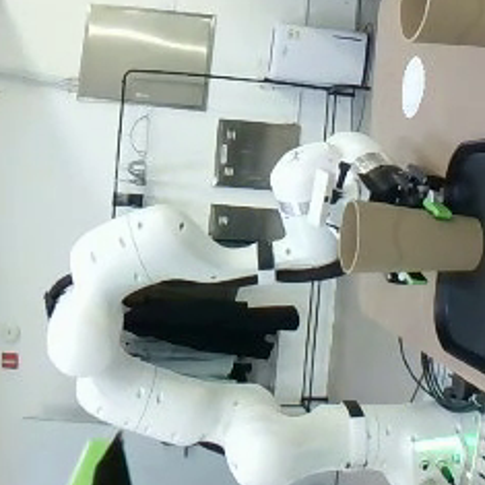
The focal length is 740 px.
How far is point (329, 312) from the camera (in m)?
4.86
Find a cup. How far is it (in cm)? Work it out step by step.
Position in the image: (384, 238)
Opposite edges: (341, 238), (481, 238)
Size in the image = 481 − 341 = 140 px
Real size ≈ 16.8 cm
Depth = focal length × real size ÷ size in the image = 740 × 16.8 ÷ 140 = 88.8 cm
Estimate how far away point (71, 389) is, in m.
4.70
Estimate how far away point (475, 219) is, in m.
0.87
